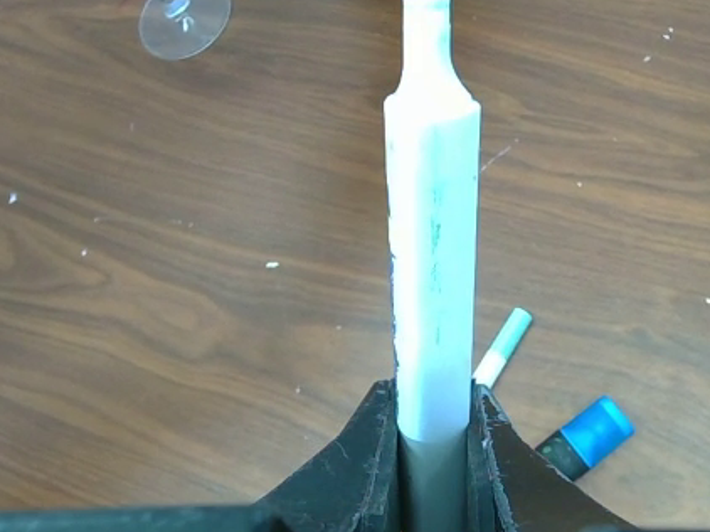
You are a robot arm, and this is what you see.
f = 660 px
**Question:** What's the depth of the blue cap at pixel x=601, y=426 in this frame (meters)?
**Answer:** ~0.359 meters

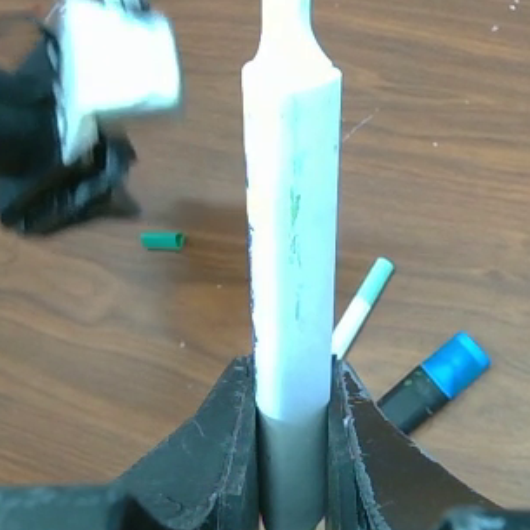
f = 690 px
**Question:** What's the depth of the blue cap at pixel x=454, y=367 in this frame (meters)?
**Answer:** ~0.395 meters

